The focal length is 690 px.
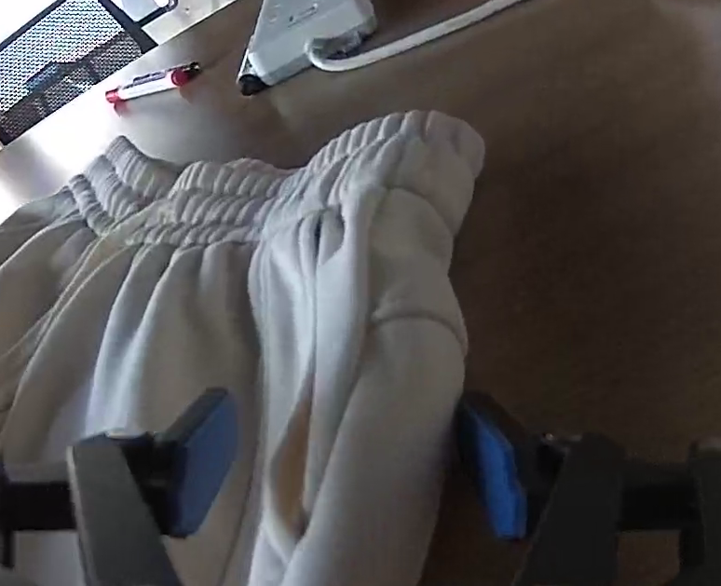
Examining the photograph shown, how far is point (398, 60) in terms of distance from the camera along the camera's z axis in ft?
1.115

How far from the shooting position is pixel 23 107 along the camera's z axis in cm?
134.4

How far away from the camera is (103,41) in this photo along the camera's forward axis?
1.419 metres

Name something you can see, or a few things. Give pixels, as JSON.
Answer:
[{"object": "red marker", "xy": [153, 84]}, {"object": "power strip", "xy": [309, 21]}, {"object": "sweatpants", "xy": [347, 319]}]

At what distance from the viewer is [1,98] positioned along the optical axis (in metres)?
1.322
